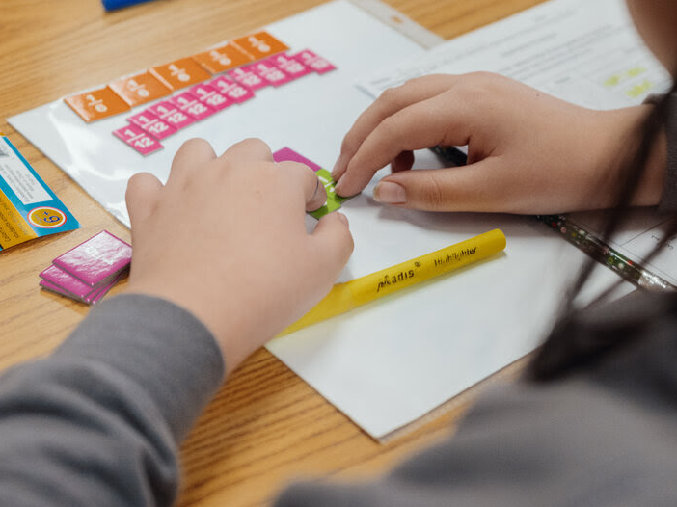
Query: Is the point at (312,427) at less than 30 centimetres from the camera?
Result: no
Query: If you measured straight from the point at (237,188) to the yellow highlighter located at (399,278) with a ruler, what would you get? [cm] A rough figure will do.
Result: 9
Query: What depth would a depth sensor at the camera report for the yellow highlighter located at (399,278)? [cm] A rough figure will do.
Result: 67
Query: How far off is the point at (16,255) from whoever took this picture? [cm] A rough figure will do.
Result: 69
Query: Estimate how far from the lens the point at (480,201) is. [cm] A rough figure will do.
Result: 70
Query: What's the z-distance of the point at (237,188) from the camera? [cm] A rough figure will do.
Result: 67
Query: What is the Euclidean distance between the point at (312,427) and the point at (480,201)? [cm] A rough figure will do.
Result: 15
